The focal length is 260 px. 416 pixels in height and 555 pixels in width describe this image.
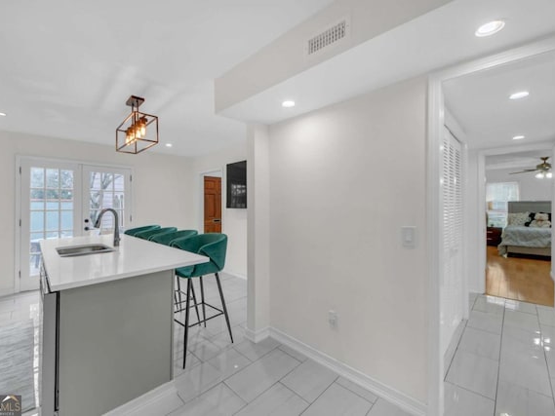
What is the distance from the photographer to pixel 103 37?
64.9 inches

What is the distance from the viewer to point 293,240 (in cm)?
243

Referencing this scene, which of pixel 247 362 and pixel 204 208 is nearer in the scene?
pixel 247 362

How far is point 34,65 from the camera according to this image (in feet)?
6.45

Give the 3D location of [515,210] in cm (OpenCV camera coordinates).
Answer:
(707, 9, 780)

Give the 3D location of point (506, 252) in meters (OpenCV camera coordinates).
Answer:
(5.60, 1.10, 6.42)

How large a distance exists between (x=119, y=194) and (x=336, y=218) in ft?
14.1

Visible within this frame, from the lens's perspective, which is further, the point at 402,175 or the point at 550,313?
the point at 550,313

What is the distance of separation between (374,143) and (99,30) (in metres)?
1.95

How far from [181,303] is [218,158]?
2761 millimetres

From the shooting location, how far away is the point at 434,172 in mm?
1589

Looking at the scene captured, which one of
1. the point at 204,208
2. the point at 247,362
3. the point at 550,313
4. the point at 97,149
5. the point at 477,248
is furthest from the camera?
the point at 204,208

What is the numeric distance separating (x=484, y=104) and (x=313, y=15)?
1579 mm

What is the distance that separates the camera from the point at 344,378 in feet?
6.52

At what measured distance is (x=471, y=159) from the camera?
12.4 feet

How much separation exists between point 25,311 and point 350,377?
3.95 m

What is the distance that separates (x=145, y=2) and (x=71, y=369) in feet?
6.68

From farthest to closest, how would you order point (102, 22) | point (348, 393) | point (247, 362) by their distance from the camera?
point (247, 362) > point (348, 393) > point (102, 22)

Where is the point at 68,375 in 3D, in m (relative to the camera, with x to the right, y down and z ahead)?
(-1.12, 0.90, 1.35)

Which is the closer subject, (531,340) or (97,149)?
(531,340)

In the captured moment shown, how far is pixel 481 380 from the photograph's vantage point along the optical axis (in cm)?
198

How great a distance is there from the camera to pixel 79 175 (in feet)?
13.9

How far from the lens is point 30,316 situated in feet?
9.99
